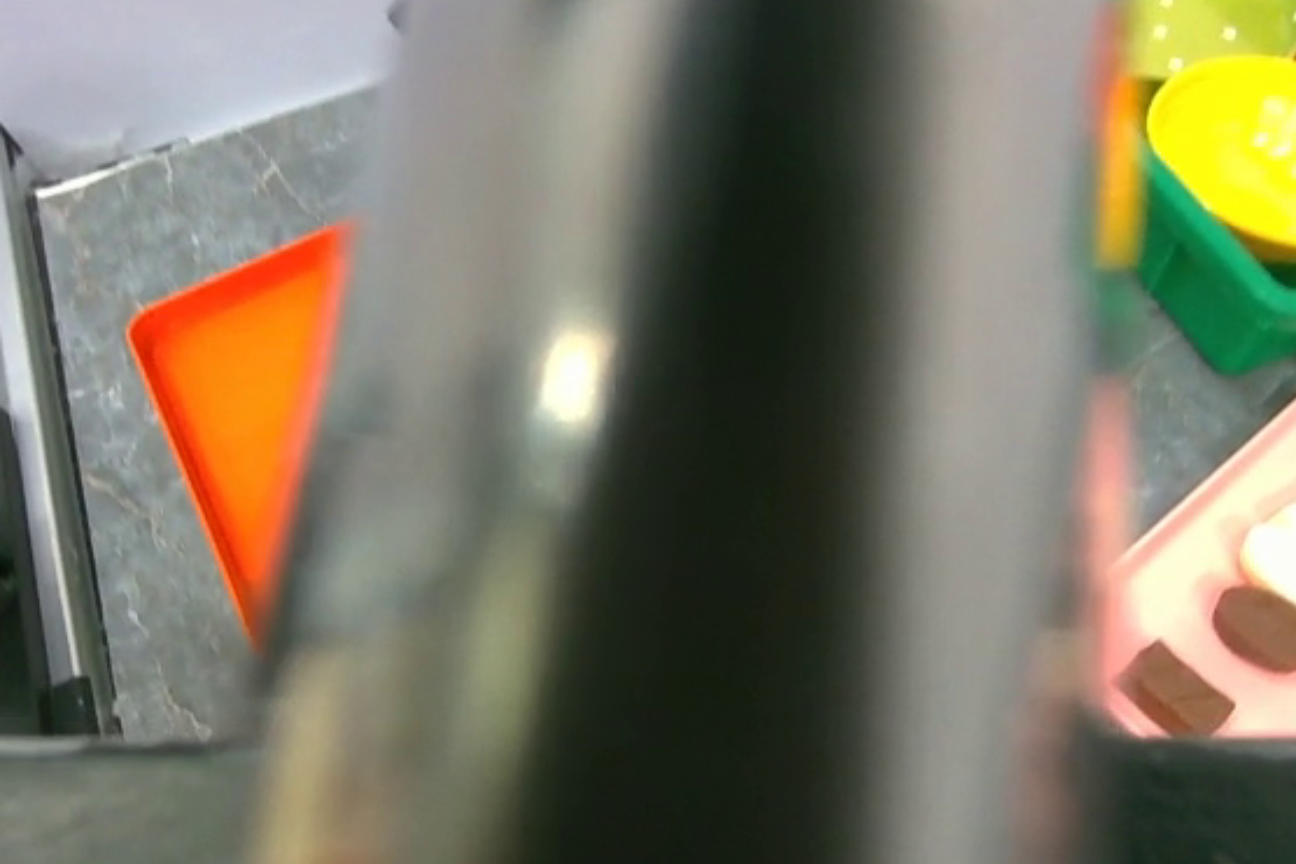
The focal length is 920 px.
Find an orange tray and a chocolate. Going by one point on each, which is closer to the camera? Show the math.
Orange tray: pixel (236, 350), depth ≈ 41.7 cm
Chocolate: pixel (1173, 695), depth ≈ 31.2 cm
Compare the depths: 31.2 < 41.7
Answer: chocolate
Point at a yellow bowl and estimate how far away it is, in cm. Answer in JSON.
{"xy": [1287, 147], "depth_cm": 43.2}
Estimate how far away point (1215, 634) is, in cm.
33.6
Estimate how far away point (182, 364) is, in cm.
41.3
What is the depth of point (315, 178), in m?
0.478
